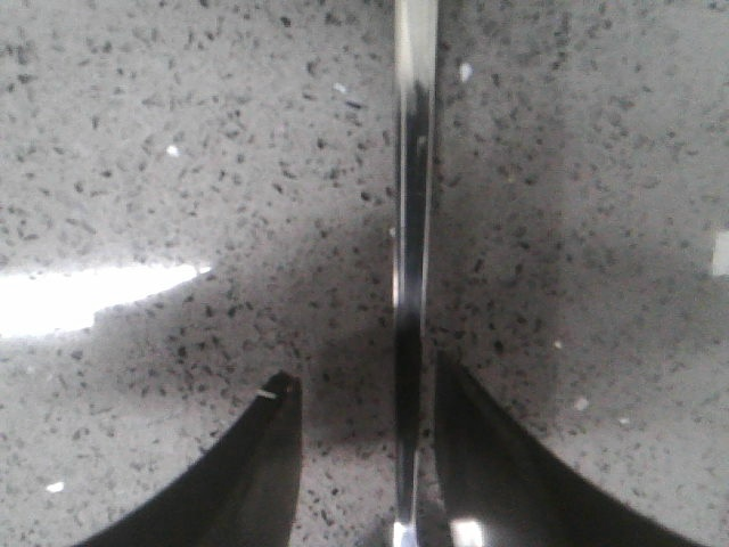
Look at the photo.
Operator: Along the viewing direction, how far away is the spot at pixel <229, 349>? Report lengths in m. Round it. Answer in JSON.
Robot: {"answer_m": 0.13}
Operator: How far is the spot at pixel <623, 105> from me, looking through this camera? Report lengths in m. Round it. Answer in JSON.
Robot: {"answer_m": 0.12}
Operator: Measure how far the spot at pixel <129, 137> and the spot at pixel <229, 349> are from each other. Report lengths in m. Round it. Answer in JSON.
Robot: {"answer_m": 0.05}
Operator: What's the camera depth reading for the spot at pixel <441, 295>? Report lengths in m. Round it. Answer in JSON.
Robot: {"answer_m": 0.13}
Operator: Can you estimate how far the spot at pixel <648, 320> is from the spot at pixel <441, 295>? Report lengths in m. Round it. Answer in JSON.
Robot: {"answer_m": 0.05}
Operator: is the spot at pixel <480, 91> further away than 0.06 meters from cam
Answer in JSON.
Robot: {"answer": true}
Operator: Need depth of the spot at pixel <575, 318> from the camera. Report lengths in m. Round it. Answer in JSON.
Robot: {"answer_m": 0.13}
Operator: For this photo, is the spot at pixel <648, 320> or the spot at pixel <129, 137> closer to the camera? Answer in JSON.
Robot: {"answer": "spot at pixel <129, 137>"}
